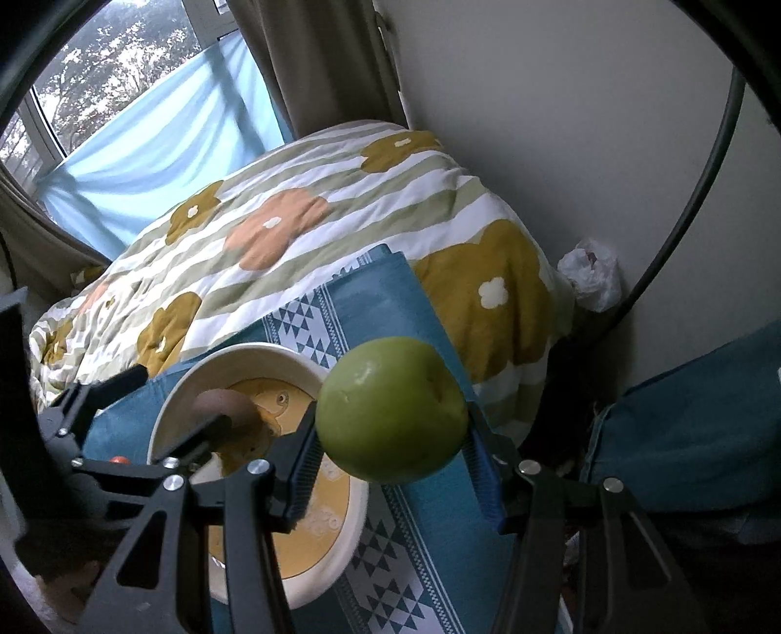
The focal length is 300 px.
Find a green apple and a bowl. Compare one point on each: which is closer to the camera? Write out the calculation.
Green apple: at (391, 417), depth ≈ 8.2 cm
Bowl: at (316, 553), depth ≈ 15.1 cm
Compare the depths: 8.2 < 15.1
Closer to the camera: green apple
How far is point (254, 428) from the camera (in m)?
0.19
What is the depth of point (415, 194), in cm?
58.1
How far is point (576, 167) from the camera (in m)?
0.47
